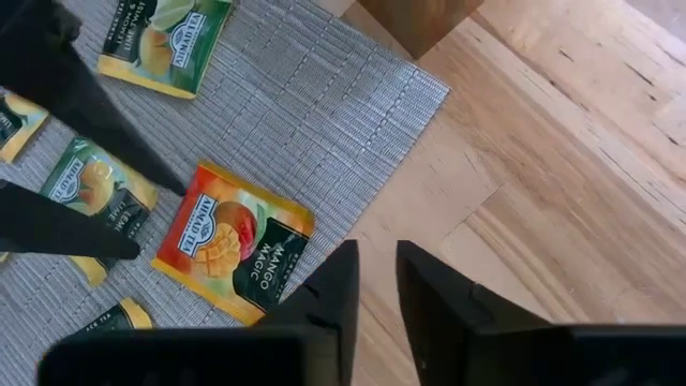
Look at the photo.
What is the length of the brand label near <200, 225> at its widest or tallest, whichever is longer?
1.3 in.
